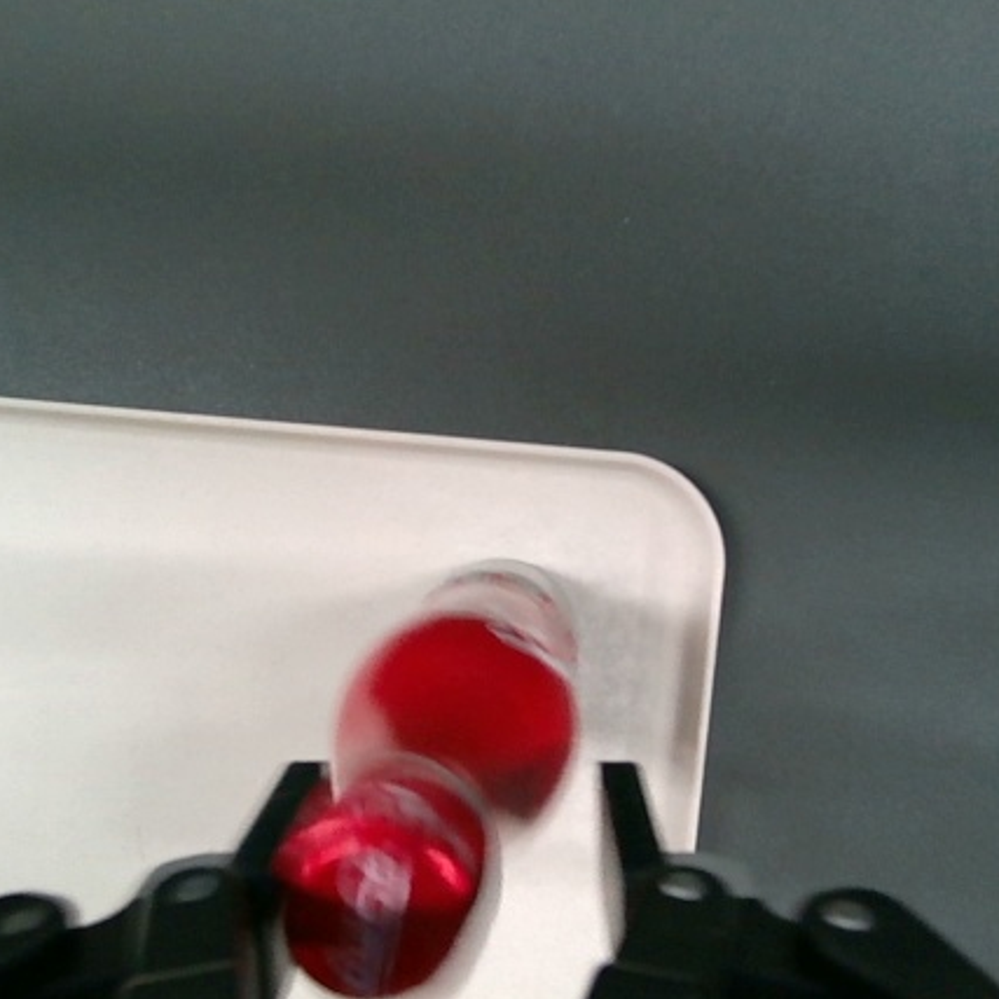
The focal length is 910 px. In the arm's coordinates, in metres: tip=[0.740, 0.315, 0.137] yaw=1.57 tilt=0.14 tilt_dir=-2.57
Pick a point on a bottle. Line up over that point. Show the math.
Bottle: pixel (457, 721)
Where the gripper would land: (449, 809)
Error right in the picture ≈ 0.001 m
Error up in the picture ≈ 0.014 m
Picture right, in the arm's axes = (cos(yaw), sin(yaw)) = (cos(1.57), sin(1.57)) = (0.001, 1.000)
Picture up, in the arm's axes = (-sin(yaw), cos(yaw)) = (-1.000, 0.001)
Move = error right × picture right + error up × picture up = 0.001 × (0.001, 1.000) + 0.014 × (-1.000, 0.001) = (-0.014, 0.001) m
Goal = tip + move = (0.740, 0.315) + (-0.014, 0.001) = (0.726, 0.316) m
Length of the move = √((-0.014)² + 0.001²) = 0.014 m
Lined up already (within 0.02 m)? 0.014 < 0.02, so yes
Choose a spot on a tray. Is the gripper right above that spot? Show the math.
Tray: pixel (52, 632)
Where the gripper would land: (449, 809)
Error right in the picture ≈ -0.159 m
Error up in the picture ≈ 0.009 m
Picture right, in the arm's axes = (cos(yaw), sin(yaw)) = (cos(1.57), sin(1.57)) = (0.001, 1.000)
Picture up, in the arm's axes = (-sin(yaw), cos(yaw)) = (-1.000, 0.001)
Move = error right × picture right + error up × picture up = -0.159 × (0.001, 1.000) + 0.009 × (-1.000, 0.001) = (-0.009, -0.159) m
Goal = tip + move = (0.740, 0.315) + (-0.009, -0.159) = (0.731, 0.156) m
Length of the move = √((-0.009)² + (-0.159)²) = 0.159 m
Lined up (within 0.02 m)? 0.159 ≥ 0.02, so no
